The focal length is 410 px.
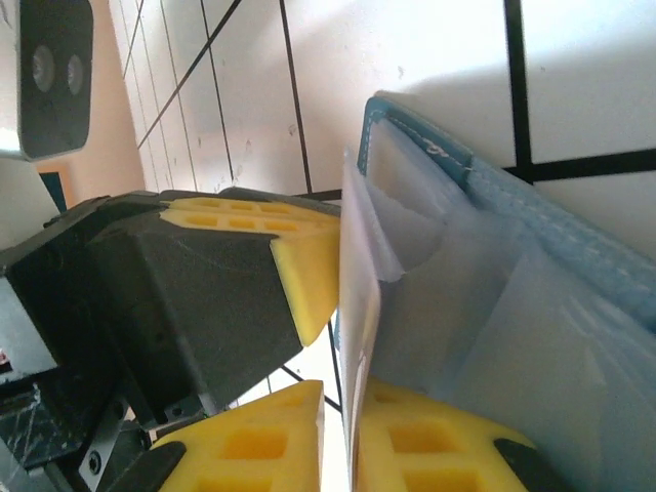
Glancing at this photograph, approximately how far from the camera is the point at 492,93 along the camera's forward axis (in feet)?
0.298

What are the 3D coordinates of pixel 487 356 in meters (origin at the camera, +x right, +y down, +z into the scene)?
(0.030, 0.020, 0.075)

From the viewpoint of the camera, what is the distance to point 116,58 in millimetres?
617

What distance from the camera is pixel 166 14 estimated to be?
1.035 ft

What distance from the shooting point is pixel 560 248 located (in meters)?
0.072

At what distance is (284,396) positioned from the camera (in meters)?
0.080

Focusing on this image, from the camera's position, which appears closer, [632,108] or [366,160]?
[632,108]

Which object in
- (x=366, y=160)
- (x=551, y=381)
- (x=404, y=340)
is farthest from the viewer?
(x=366, y=160)

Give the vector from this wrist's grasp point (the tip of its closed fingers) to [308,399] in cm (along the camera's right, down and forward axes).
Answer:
(-0.6, -0.6, -1.5)

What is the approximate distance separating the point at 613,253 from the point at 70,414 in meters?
0.114

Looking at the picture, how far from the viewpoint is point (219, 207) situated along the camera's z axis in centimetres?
13.7

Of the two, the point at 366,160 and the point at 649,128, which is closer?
the point at 649,128

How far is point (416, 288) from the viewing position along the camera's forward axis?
8.3 cm

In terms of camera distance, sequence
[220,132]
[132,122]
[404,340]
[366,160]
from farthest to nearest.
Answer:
[132,122] → [220,132] → [366,160] → [404,340]

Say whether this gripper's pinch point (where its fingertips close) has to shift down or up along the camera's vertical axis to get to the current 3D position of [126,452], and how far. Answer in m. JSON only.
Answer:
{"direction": "down", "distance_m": 0.152}

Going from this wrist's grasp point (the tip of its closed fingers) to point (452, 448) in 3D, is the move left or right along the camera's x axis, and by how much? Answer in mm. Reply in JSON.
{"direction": "right", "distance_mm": 18}

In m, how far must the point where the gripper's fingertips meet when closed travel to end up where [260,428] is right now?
0.027

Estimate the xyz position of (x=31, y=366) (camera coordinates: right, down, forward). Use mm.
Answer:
(-62, 24, 84)

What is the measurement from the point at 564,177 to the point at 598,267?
2.3cm

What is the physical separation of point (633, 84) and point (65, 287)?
4.88 inches

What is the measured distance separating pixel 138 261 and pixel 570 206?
0.100 m

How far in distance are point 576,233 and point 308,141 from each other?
0.379ft

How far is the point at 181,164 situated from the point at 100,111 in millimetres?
357

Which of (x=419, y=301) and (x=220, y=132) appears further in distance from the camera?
(x=220, y=132)

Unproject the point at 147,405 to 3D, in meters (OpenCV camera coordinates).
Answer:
(-0.053, 0.045, 0.118)

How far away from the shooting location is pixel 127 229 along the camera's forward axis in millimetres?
105

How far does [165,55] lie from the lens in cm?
34.5
